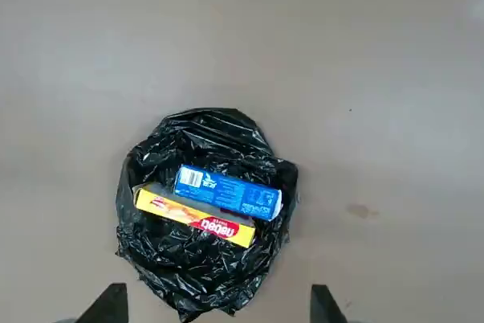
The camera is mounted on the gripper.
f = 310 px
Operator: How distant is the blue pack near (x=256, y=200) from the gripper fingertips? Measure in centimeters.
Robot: 38.9 cm
